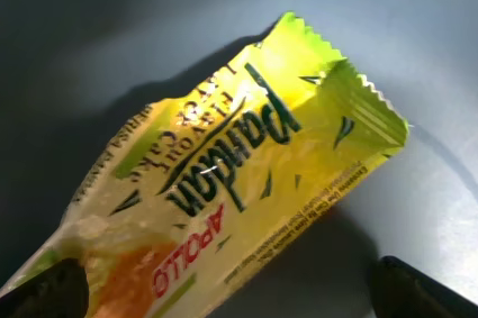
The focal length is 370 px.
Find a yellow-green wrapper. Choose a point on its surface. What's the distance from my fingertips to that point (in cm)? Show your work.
Where the fingertips would meet: pixel (222, 277), depth ≈ 9.5 cm
Yellow-green wrapper: pixel (235, 159), depth ≈ 9.0 cm
Ahead = object depth − fingertip depth = 9.0 − 9.5 = -0.5 cm
Right of the fingertips ≈ 0.3 cm
Down from the fingertips ≈ -3.1 cm
Straight-line distance = √(ahead² + right² + down²) = √((-0.5)² + 0.3² + (-3.1)²) = 3.2 cm
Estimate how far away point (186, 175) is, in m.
0.09
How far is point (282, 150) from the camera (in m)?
0.09
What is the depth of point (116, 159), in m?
0.09
